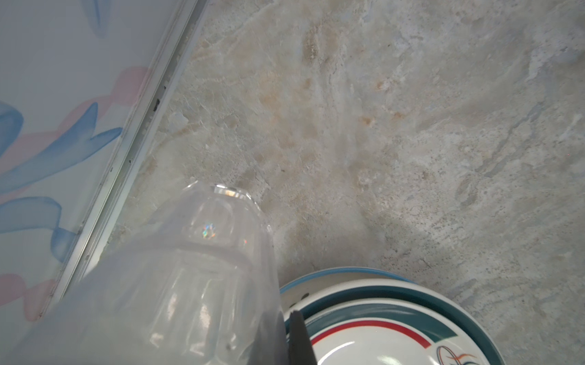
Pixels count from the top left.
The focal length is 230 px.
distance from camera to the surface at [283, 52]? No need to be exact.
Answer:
19 centimeters
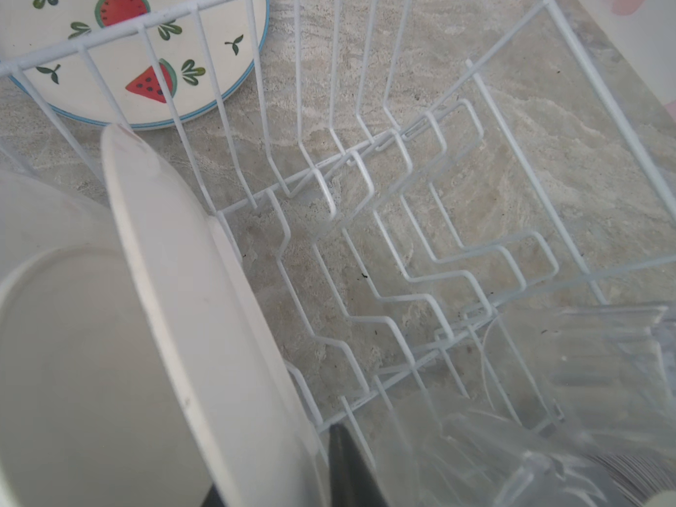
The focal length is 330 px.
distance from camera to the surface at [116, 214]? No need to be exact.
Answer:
6 centimeters
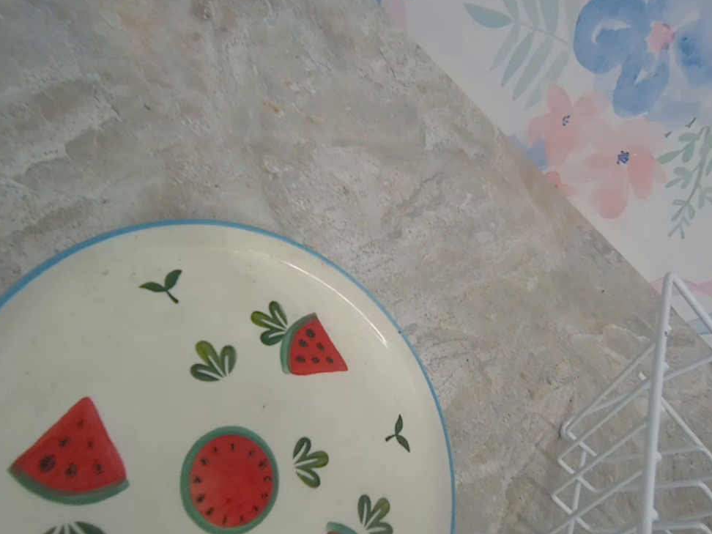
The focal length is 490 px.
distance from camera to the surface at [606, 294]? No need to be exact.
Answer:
46 centimeters
